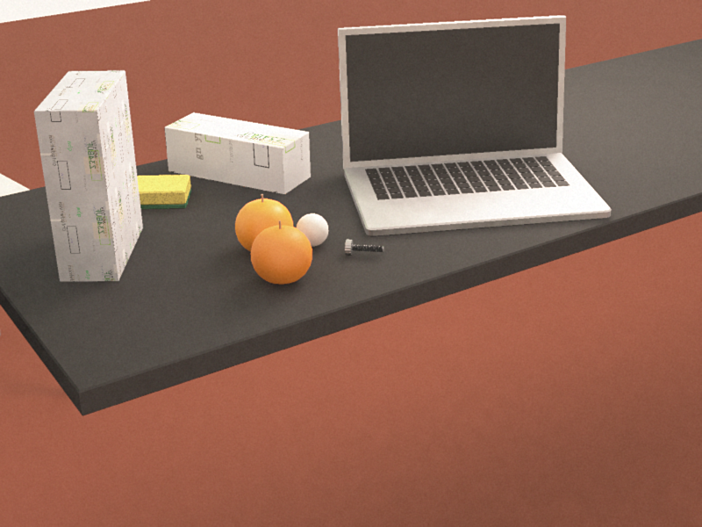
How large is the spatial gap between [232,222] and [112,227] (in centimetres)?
20.8

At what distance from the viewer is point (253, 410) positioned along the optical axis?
2431 millimetres

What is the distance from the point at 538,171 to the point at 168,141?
0.525 m

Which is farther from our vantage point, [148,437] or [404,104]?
[148,437]

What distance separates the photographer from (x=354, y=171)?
61.30 inches

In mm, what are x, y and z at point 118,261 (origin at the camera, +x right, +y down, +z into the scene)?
(-271, -3, 1296)

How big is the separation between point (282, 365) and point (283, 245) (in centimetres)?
138.1

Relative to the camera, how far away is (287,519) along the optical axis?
2100 mm

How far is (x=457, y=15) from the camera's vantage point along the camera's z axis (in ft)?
18.199

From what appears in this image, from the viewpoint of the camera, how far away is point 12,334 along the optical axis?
2.754 meters

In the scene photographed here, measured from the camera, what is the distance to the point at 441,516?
6.893 feet

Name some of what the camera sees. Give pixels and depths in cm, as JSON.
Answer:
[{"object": "laptop", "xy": [458, 126], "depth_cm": 157.3}, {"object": "sponge", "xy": [164, 191], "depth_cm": 147.2}]

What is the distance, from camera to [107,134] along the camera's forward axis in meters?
1.247

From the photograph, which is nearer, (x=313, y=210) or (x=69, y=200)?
(x=69, y=200)

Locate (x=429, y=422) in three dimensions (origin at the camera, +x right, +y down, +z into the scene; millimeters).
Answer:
(168, 341, 2376)

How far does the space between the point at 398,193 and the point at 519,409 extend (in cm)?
106.5

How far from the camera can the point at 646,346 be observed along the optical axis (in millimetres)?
2643

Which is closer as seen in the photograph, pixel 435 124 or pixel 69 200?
pixel 69 200
